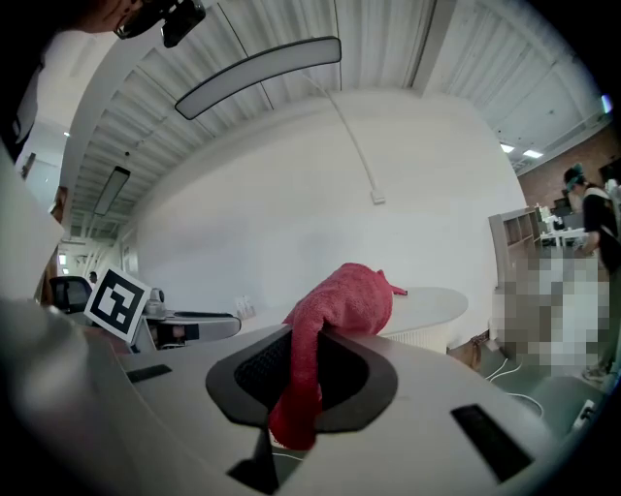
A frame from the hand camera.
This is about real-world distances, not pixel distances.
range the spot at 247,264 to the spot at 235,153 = 103 cm.
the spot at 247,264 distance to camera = 104 cm.
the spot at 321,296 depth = 10 cm.
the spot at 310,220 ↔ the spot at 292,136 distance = 76 cm.
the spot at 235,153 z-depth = 112 cm.
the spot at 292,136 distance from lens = 102 cm.
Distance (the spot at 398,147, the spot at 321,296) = 129 cm.
